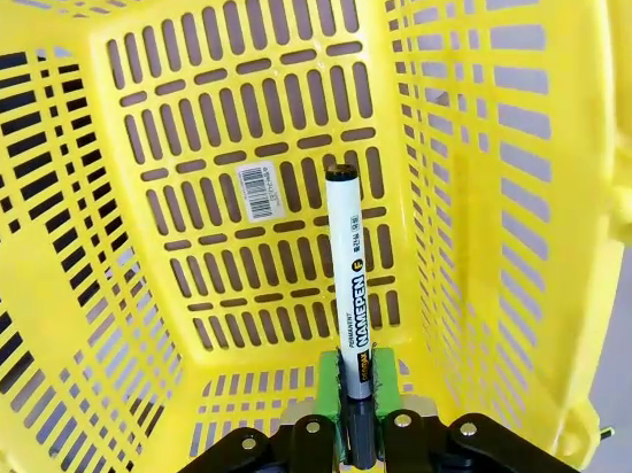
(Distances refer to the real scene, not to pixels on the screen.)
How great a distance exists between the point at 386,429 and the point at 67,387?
17.9 centimetres

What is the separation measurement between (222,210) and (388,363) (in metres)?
0.178

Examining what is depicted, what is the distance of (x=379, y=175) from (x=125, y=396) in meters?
0.218

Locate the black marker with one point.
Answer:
(344, 255)

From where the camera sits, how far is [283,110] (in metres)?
0.246

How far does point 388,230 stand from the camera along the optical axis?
27.9 cm

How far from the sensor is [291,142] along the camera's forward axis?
0.255 meters

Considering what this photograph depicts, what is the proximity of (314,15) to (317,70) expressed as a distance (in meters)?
0.034

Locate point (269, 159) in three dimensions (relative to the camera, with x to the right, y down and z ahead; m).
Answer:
(-0.030, -0.049, 0.259)

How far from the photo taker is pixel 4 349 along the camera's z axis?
15.1cm

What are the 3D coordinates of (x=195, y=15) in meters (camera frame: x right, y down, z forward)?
(-0.074, -0.134, 0.221)

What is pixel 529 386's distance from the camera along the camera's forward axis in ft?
0.438

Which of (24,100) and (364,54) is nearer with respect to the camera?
(24,100)

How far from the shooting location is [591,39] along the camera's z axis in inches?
2.65

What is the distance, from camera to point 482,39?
11.7 centimetres

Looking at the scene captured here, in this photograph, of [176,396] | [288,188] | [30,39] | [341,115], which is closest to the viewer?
[30,39]

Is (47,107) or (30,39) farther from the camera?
(47,107)

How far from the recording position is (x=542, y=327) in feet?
0.390
